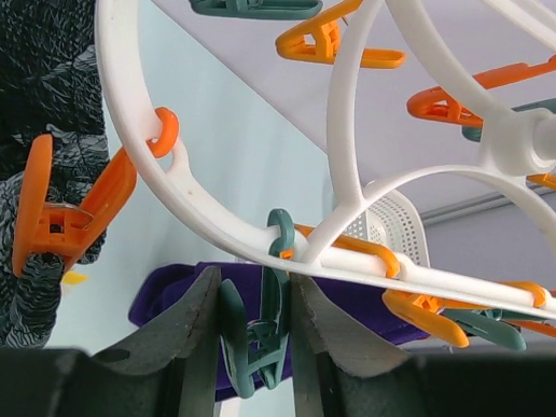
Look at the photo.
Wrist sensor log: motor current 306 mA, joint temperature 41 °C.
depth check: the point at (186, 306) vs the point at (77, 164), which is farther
Of the pair the point at (186, 306) and the point at (77, 164), the one farther out is the point at (77, 164).
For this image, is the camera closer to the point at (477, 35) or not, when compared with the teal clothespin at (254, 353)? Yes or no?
no
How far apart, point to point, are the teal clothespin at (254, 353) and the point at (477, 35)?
The real-world distance between the teal clothespin at (254, 353) and the point at (477, 35) is approximately 25.3 in.
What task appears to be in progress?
Handling clothespins on a hanging drying rack.
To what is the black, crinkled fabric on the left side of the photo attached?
The black fabric is attached to an orange clothespin.
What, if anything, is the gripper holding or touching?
The gripper is holding a teal clothespin.
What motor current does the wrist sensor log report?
The wrist sensor log reports a motor current of 306 mA.
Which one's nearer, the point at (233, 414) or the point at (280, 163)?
Between the point at (233, 414) and the point at (280, 163), the one more in the foreground is the point at (233, 414).
